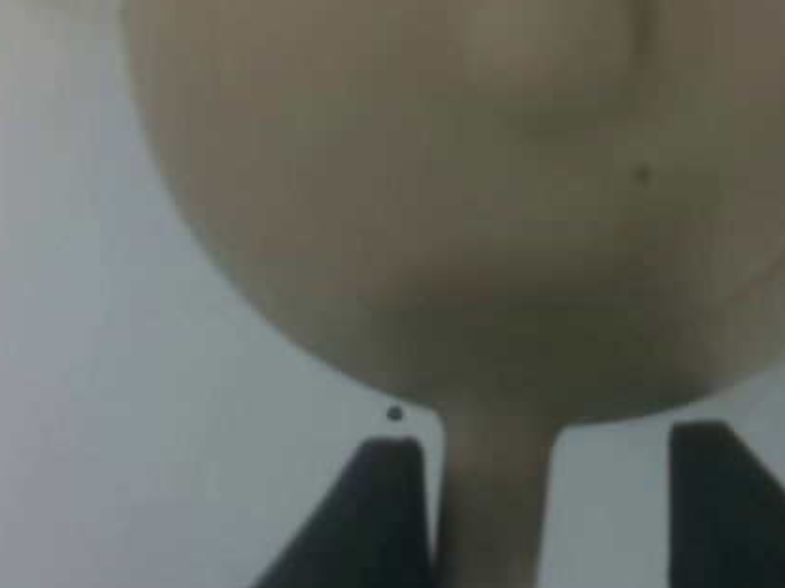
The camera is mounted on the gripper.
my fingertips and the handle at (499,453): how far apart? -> 1.5cm
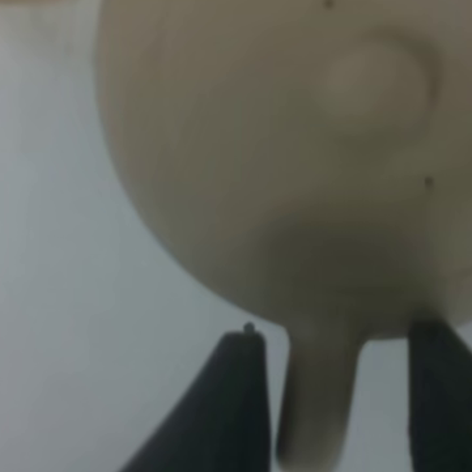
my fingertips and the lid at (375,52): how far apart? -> 4.8cm
